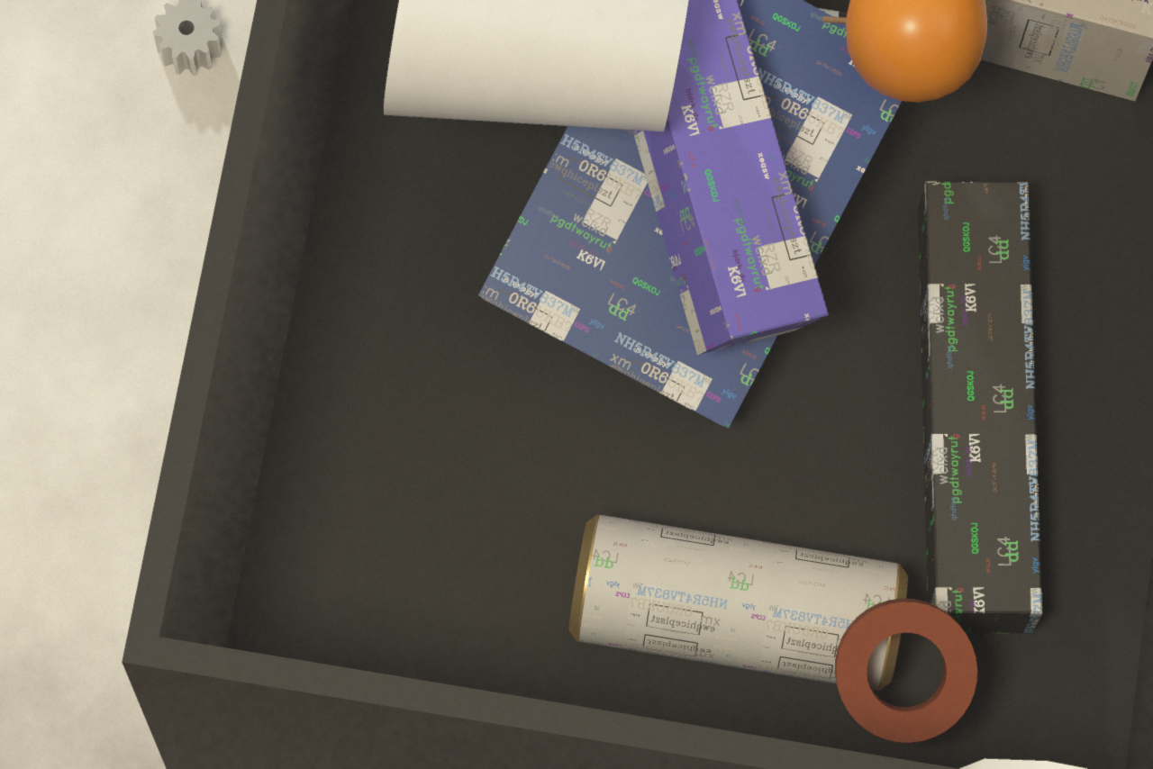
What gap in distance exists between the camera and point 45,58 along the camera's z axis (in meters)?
1.738

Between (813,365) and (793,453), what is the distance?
0.040 m

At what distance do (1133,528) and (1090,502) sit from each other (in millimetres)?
21

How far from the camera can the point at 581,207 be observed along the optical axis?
164.9 centimetres

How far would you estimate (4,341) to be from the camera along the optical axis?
1700 millimetres

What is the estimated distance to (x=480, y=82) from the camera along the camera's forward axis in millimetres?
1536

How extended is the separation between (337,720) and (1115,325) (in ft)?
1.393

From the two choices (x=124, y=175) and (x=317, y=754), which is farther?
(x=124, y=175)

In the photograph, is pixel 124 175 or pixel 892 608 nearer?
pixel 892 608

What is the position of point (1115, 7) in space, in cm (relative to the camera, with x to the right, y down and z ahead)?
(22.7, -15.8, 167.1)

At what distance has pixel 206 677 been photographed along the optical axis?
56.53 inches

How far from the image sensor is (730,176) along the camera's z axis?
1598 mm

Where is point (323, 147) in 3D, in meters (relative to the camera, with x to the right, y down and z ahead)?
(-0.110, -0.103, 1.724)

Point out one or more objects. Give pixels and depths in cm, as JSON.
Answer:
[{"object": "gear", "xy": [187, 36], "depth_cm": 172.1}, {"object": "can", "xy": [727, 599], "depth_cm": 161.4}]

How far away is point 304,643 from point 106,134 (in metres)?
0.245

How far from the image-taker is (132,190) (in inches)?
67.75

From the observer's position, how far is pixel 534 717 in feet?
4.694
